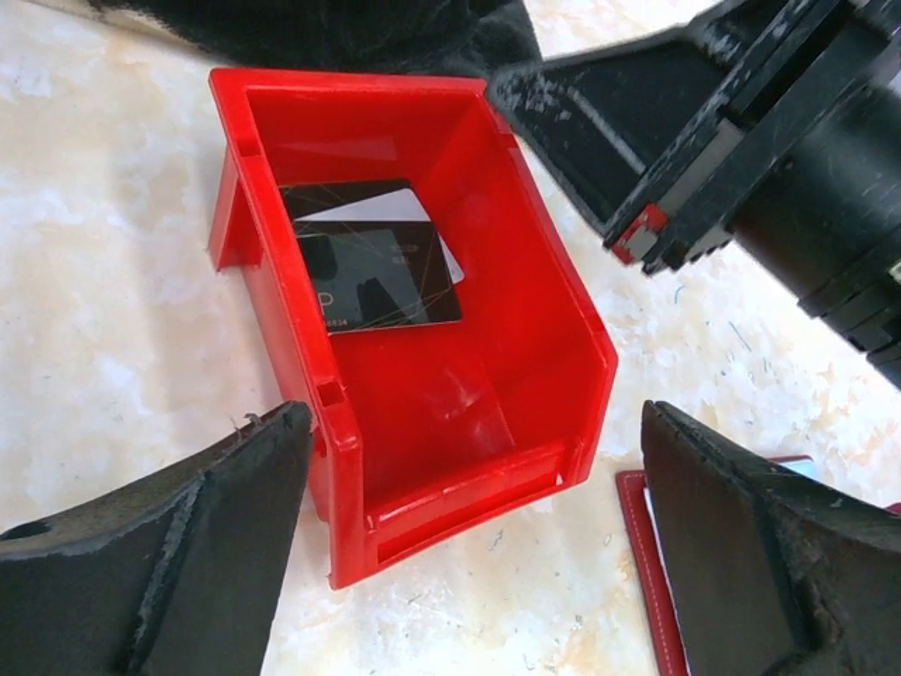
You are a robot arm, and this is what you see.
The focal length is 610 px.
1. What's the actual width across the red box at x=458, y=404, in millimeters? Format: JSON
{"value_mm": 128}
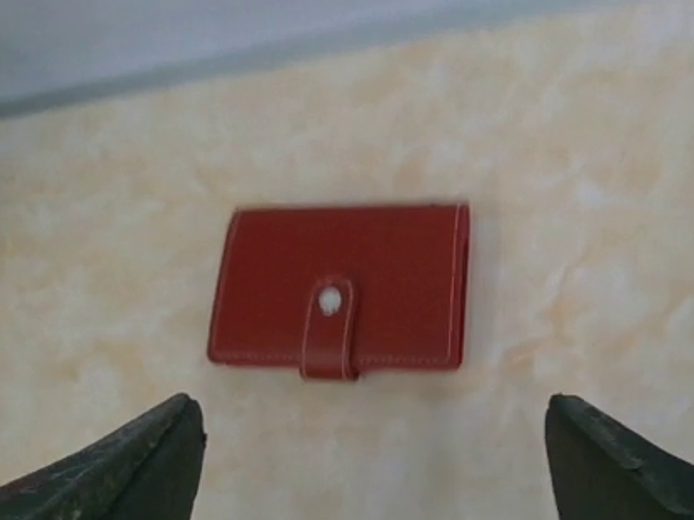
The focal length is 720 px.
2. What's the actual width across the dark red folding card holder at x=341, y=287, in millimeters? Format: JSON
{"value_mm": 104}
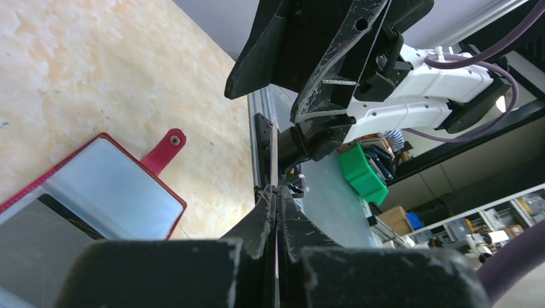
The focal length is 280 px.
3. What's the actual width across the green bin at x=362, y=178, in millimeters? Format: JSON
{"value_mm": 79}
